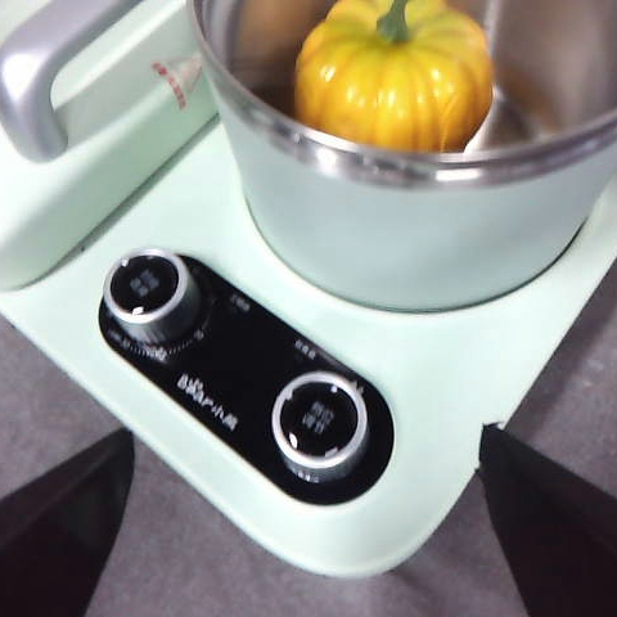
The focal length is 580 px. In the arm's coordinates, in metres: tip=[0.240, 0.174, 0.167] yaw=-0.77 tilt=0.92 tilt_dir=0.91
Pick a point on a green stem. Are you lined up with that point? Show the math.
Green stem: at (392, 26)
Where the gripper would land if lowered straight down: (340, 524)
Offset right in the picture ≈ 0.029 m
Offset up in the picture ≈ 0.164 m
Picture right, in the arm's axes = (cos(yaw), sin(yaw)) = (cos(-0.77), sin(-0.77)) = (0.718, -0.696)
Picture up, in the arm's axes = (-sin(yaw), cos(yaw)) = (0.696, 0.718)
Move = offset right × picture right + offset up × picture up = 0.029 × (0.718, -0.696) + 0.164 × (0.696, 0.718) = (0.135, 0.098) m
Target = tip + move = (0.240, 0.174) + (0.135, 0.098) = (0.375, 0.272) m
Distance to move = √(0.135² + 0.098²) = 0.167 m
Lined up (within 0.02 m)? 0.167 ≥ 0.02, so no
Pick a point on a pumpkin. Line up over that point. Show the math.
Pumpkin: at (392, 73)
Where the gripper would land if lowered straight down: (340, 524)
Offset right in the picture ≈ 0.028 m
Offset up in the picture ≈ 0.144 m
Picture right, in the arm's axes = (cos(yaw), sin(yaw)) = (cos(-0.77), sin(-0.77)) = (0.718, -0.696)
Picture up, in the arm's axes = (-sin(yaw), cos(yaw)) = (0.696, 0.718)
Move = offset right × picture right + offset up × picture up = 0.028 × (0.718, -0.696) + 0.144 × (0.696, 0.718) = (0.120, 0.084) m
Target = tip + move = (0.240, 0.174) + (0.120, 0.084) = (0.360, 0.258) m
Distance to move = √(0.120² + 0.084²) = 0.146 m
Already lined up (within 0.02 m)? 0.146 ≥ 0.02, so no
